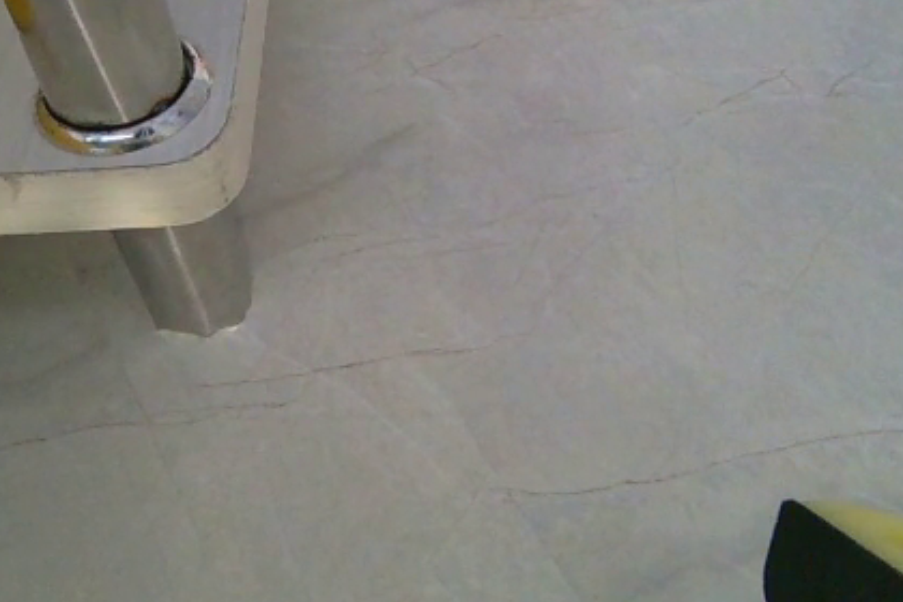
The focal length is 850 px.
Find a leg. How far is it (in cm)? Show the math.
Pixel: (192, 274)
Opposite edges: (141, 287), (248, 264)
Span in the image = √((248 − 141)² + (287 − 264)²) = 109 px
Real span ≈ 2.4 cm
Distance = focal length × real span / span in the image = 850 × 2.4 / 109 = 18.7 cm
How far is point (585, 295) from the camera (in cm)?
18.9
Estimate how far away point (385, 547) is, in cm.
15.8
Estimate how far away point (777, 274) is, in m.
0.188
